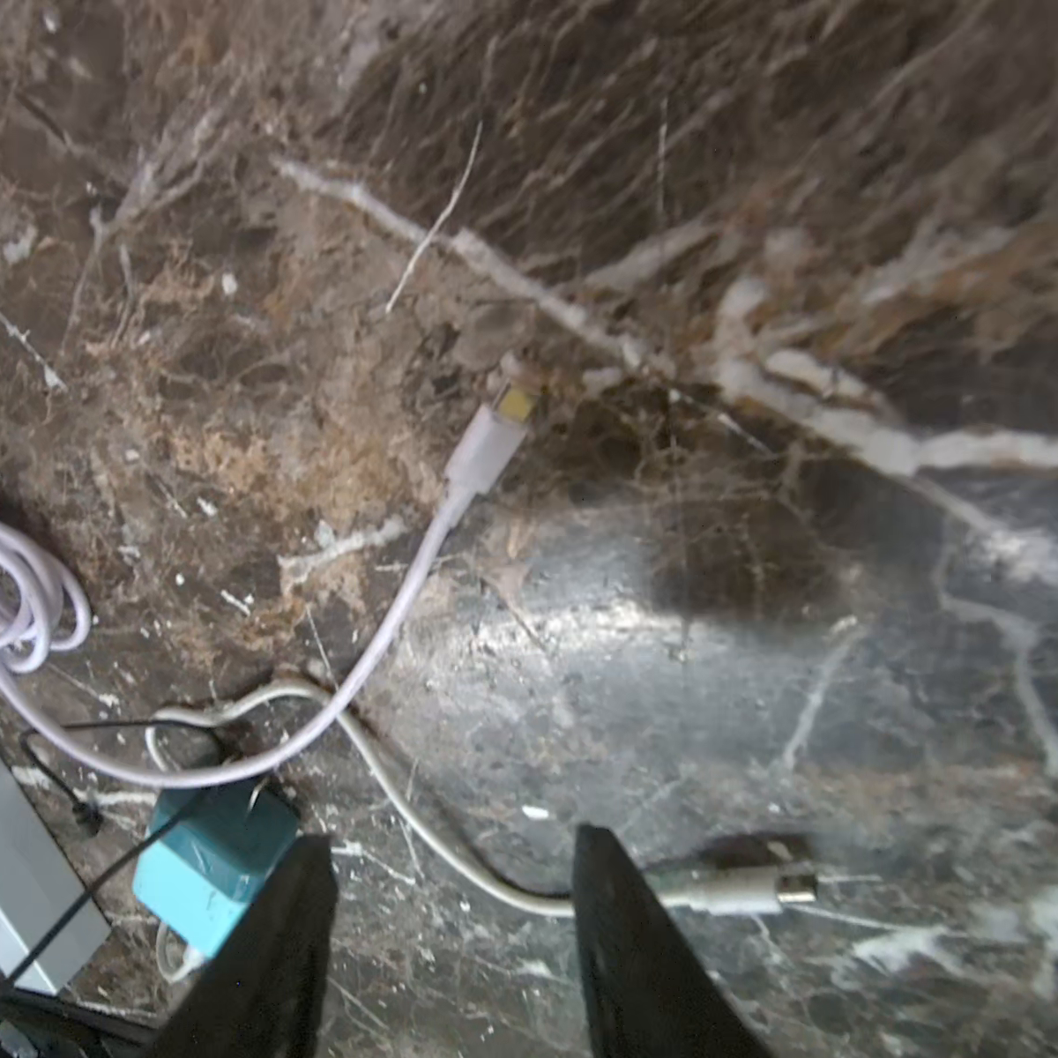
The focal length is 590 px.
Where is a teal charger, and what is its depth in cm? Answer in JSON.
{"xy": [199, 879], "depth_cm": 18.1}
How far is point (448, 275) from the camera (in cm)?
11.4
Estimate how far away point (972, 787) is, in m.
0.110
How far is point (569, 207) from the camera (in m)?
0.102
